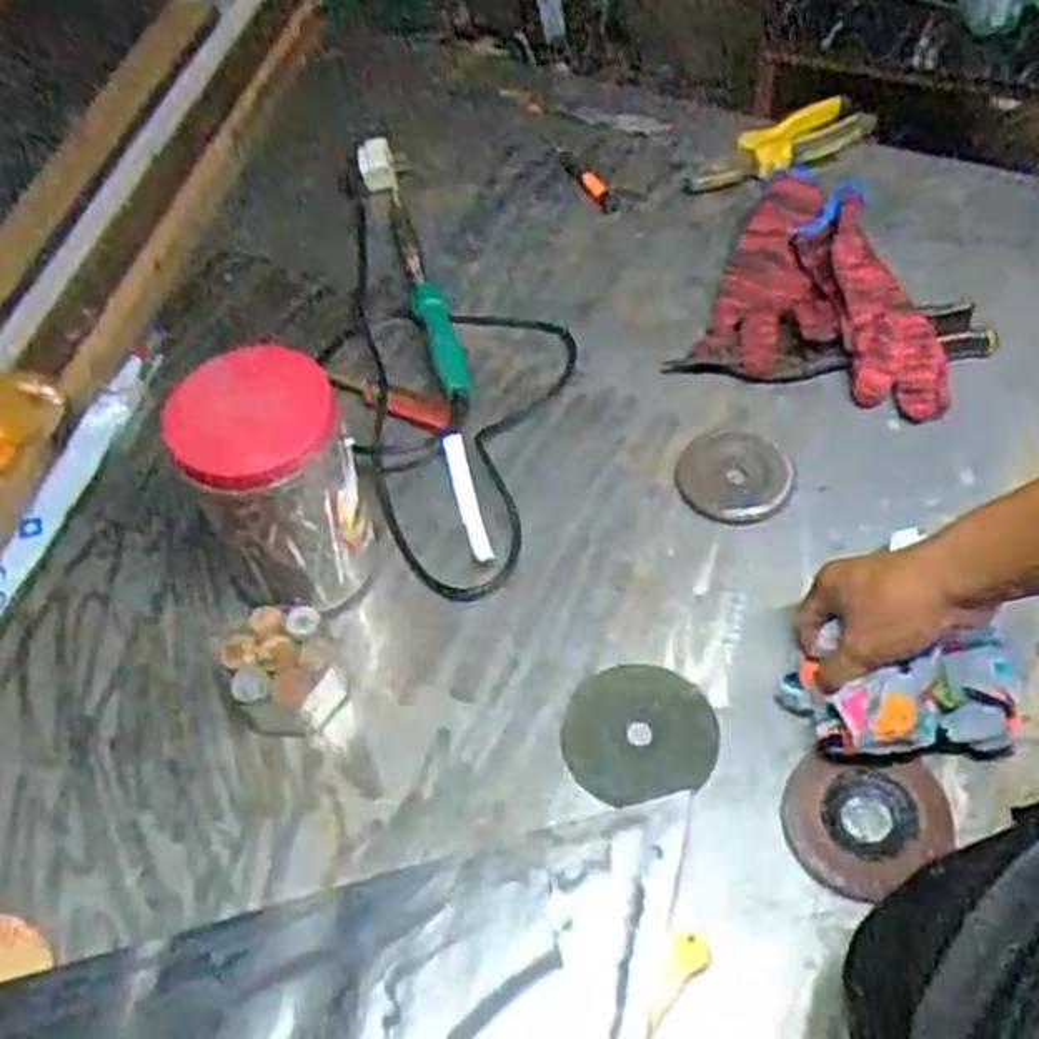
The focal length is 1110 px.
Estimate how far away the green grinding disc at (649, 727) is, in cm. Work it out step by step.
Edges: (560, 736), (719, 736)
True size ~ 10.2 cm
Size in pixels = 719 - 560 = 159 px
Depth = focal length * true size / size in pixels = 1110 * 10.2 / 159 = 71.2 cm
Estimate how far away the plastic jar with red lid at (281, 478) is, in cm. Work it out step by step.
Edges: (217, 354), (336, 612)
True size ~ 18.5 cm
Size in pixels = sqrt((336 - 217)**2 + (612 - 354)**2) = 284 px
Depth = focal length * true size / size in pixels = 1110 * 18.5 / 284 = 72.3 cm
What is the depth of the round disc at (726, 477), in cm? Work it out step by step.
Edges: (674, 477), (794, 477)
True size ~ 8.8 cm
Size in pixels = 794 - 674 = 120 px
Depth = focal length * true size / size in pixels = 1110 * 8.8 / 120 = 81.4 cm
